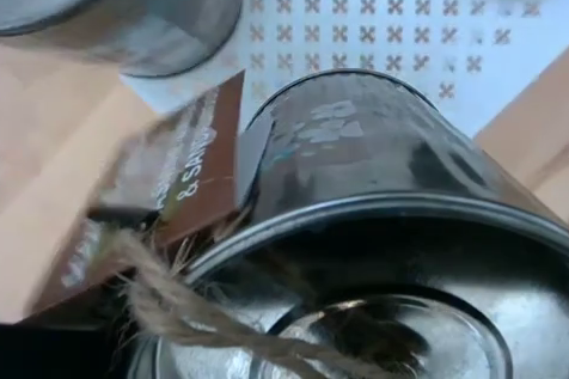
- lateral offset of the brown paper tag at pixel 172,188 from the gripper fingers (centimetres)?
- Something like 3.6 centimetres to the left.
